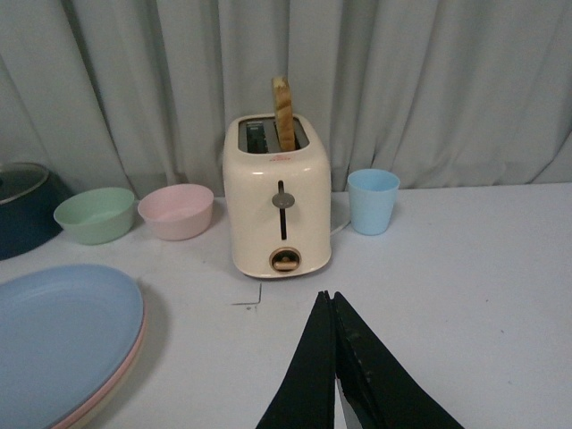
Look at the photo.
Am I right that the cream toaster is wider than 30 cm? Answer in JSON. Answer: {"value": false}
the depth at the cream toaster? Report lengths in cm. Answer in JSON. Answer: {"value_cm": 39.6}
